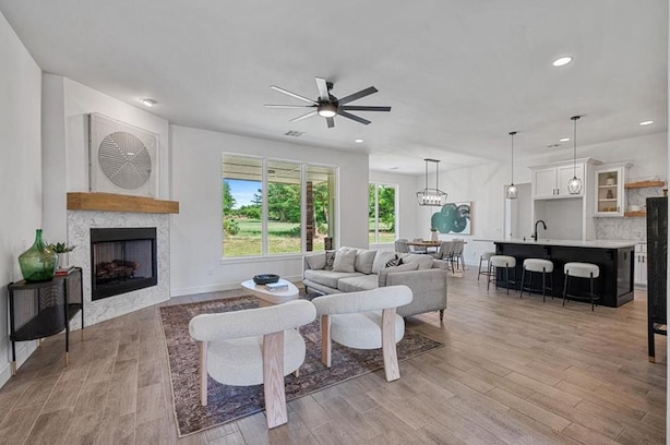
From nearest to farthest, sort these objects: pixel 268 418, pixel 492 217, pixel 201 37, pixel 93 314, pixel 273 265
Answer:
pixel 268 418 → pixel 201 37 → pixel 93 314 → pixel 273 265 → pixel 492 217

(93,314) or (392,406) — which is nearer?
(392,406)

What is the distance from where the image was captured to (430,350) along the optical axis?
3.26 meters

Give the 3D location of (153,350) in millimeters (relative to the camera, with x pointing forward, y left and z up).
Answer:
(3350, 1857, -1313)

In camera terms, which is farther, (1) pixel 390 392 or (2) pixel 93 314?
(2) pixel 93 314

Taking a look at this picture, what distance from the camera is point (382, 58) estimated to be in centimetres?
327

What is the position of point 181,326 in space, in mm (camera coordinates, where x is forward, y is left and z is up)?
(4052, 1897, -1292)

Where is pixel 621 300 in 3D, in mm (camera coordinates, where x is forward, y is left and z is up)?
(4939, -4413, -1202)

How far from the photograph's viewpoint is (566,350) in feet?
10.7

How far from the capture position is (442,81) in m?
3.80

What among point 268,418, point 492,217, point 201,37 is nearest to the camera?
point 268,418

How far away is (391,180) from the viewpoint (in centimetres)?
1090

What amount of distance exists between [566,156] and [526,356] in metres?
6.37

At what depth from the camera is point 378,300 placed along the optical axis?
256 centimetres

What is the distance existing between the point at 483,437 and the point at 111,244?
5003 millimetres

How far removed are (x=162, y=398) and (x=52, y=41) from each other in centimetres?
339

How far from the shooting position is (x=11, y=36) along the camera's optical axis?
2919mm

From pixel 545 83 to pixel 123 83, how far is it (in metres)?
5.06

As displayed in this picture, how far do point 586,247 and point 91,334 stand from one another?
22.8 ft

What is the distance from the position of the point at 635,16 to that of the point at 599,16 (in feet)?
0.92

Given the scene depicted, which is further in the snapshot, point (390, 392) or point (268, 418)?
point (390, 392)

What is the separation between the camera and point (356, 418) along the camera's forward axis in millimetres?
2167

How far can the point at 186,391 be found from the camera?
2.53 metres
